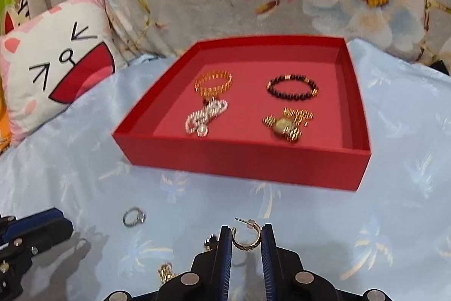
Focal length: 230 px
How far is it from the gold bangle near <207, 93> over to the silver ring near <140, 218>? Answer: About 19.9 centimetres.
